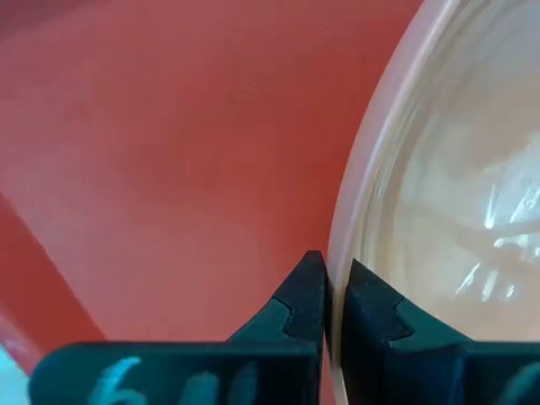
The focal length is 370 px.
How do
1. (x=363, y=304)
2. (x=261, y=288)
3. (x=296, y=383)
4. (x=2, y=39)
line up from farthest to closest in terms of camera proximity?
(x=261, y=288) > (x=2, y=39) > (x=363, y=304) > (x=296, y=383)

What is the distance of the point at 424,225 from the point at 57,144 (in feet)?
0.495

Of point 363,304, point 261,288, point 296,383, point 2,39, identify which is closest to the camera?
point 296,383

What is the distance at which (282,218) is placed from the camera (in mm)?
171

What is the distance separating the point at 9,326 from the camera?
0.460 ft

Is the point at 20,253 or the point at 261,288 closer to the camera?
the point at 20,253

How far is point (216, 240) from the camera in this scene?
0.168 metres

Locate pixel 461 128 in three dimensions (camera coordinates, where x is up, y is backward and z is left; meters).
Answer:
(0.030, -0.143, -0.079)

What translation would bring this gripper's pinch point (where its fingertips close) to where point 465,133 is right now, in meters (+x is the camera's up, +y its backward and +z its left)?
(0.049, -0.037, -0.063)

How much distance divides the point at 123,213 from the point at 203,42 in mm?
77

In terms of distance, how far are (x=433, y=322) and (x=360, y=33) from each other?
0.446 ft

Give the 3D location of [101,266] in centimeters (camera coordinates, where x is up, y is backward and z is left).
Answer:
(-2.7, -16.1, 7.2)

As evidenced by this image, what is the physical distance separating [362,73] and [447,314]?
11.8 cm

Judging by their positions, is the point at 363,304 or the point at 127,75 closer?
the point at 363,304

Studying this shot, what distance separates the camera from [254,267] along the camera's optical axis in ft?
0.571

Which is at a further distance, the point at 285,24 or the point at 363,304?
the point at 285,24

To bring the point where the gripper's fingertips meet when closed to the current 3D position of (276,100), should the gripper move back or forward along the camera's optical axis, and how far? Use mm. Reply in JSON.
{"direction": "forward", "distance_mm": 50}

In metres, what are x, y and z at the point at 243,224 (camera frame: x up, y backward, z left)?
(-0.010, -0.168, 0.012)

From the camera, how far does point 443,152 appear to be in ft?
0.473

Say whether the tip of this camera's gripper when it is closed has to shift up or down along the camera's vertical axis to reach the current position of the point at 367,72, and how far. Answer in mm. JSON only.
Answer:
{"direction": "up", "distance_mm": 79}

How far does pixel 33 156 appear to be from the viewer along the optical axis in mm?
146

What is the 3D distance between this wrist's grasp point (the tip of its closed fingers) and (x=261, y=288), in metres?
0.076

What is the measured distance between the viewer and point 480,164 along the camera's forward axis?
153 mm

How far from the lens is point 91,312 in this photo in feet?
0.539

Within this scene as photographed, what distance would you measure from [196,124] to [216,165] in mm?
19

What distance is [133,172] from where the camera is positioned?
15.4cm

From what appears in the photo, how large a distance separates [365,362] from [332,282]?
0.072 ft
